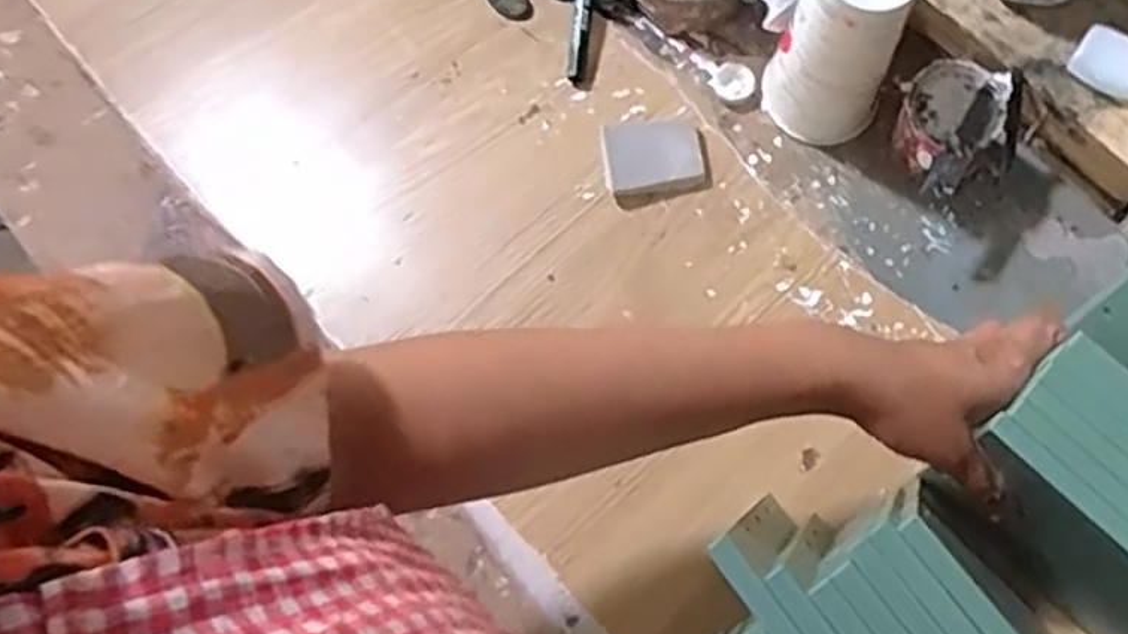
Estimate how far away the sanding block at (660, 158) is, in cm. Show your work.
Endpoints: (603, 163), (703, 151)
Real size ≈ 7.0 cm
Size in the image = √((703 - 603)² + (163 - 151)²) = 101 px
Focal length ≈ 940 px
Depth = focal length × real size / size in the image = 940 × 7.0 / 101 = 65.1 cm
